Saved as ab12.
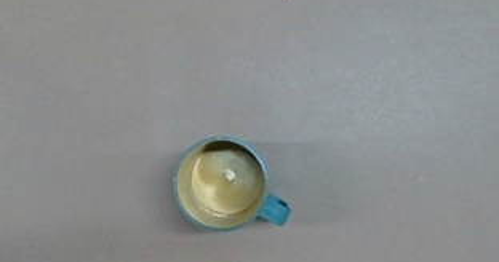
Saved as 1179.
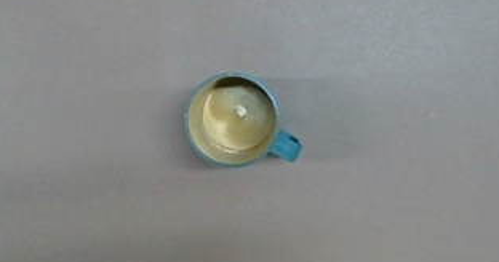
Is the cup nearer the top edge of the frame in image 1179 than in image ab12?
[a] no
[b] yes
b
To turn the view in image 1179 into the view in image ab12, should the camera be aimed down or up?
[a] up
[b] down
a
